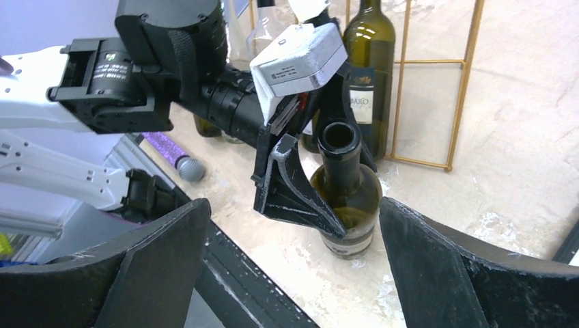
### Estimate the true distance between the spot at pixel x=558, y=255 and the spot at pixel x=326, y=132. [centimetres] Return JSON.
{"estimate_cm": 36.8}

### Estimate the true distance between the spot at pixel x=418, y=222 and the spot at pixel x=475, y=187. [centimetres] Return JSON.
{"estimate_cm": 40.6}

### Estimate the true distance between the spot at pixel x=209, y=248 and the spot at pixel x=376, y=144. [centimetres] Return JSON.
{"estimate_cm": 36.9}

